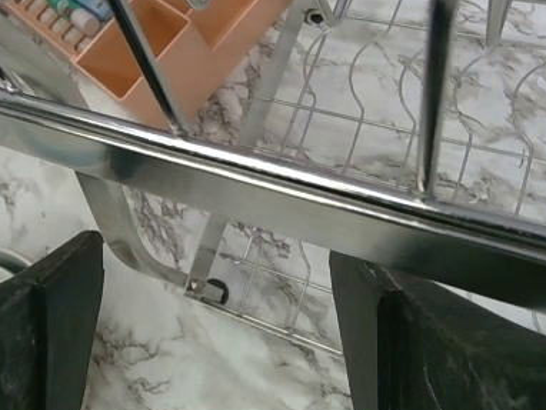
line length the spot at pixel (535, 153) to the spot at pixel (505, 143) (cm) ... 2.1
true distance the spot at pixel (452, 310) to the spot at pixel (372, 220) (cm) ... 1.9
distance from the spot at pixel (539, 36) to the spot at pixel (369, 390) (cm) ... 40.9
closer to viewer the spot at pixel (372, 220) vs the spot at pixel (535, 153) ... spot at pixel (372, 220)
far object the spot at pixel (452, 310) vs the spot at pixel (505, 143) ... spot at pixel (505, 143)
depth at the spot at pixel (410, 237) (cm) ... 9.8
